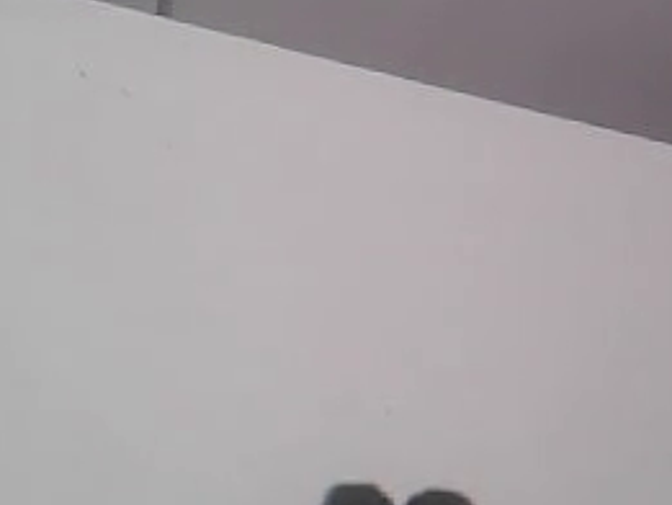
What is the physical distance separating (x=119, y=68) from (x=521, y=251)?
232 mm

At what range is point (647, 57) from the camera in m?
1.14

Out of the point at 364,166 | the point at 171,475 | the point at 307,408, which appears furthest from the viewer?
the point at 364,166

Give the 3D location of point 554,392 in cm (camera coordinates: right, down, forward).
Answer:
(9.6, 6.1, 55.0)

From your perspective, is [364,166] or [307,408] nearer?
[307,408]

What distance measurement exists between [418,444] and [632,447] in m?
0.09

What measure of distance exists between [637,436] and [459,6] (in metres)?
0.67

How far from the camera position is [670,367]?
1.885 feet

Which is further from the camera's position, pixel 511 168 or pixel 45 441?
pixel 511 168

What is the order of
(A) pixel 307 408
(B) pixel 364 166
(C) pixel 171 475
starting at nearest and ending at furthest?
1. (C) pixel 171 475
2. (A) pixel 307 408
3. (B) pixel 364 166

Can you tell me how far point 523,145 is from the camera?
68.2 cm

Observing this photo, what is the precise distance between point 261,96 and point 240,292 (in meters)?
0.15

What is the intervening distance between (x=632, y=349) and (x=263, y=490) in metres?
0.19

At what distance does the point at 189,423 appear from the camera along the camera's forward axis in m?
0.51

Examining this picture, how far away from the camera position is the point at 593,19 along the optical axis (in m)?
1.12

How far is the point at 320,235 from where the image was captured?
0.60 metres

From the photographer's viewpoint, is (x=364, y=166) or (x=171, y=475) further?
(x=364, y=166)

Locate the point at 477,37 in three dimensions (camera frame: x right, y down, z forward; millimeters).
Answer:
(129, -196, 1152)

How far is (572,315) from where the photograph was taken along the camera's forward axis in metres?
0.59

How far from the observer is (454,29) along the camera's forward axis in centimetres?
115.2

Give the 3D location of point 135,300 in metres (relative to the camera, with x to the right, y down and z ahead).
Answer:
(-0.086, 0.020, 0.550)

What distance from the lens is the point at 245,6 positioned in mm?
1174

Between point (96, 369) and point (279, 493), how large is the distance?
3.63 inches
